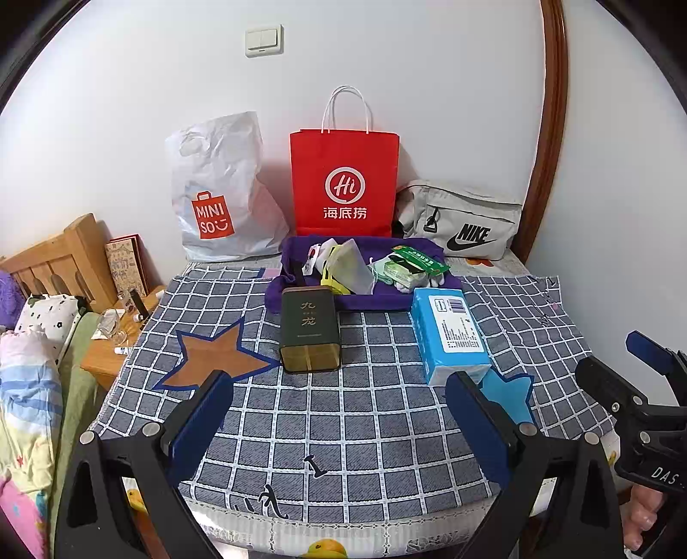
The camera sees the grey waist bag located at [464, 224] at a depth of 56.6 centimeters.
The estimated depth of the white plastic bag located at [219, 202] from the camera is 44.9 centimeters.
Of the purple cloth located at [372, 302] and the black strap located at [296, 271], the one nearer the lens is the purple cloth.
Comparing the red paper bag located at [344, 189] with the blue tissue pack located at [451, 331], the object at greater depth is the red paper bag.
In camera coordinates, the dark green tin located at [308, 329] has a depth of 34.4 centimeters.
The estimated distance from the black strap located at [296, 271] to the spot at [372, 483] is 40.9 centimeters.
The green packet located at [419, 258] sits 51.8 centimeters from the camera.
